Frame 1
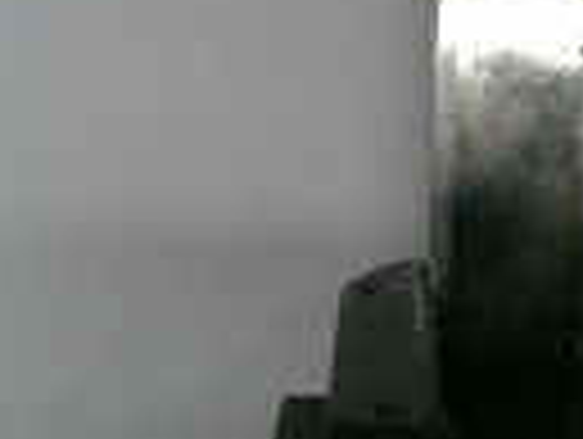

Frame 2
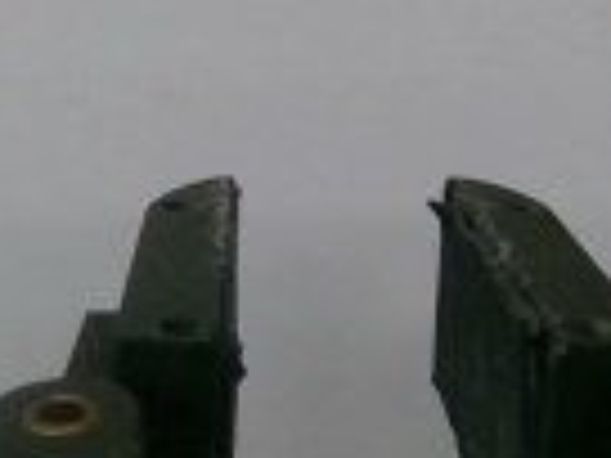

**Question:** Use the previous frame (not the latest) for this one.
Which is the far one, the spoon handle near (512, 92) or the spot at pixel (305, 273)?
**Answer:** spot at pixel (305, 273)

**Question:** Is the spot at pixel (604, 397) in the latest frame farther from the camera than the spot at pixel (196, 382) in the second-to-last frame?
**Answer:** No.

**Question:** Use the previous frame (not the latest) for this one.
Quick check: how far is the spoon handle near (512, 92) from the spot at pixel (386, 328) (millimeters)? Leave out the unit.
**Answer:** 24

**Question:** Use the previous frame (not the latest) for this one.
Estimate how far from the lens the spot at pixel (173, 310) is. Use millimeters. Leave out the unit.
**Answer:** 117

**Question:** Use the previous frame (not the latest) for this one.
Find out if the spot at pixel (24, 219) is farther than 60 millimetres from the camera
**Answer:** Yes.

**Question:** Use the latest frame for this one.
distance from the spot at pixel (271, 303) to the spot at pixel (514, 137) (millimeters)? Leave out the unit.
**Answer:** 62

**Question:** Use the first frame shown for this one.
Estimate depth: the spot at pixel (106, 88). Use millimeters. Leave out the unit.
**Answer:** 119

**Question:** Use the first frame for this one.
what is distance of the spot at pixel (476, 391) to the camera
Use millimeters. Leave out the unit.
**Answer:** 89

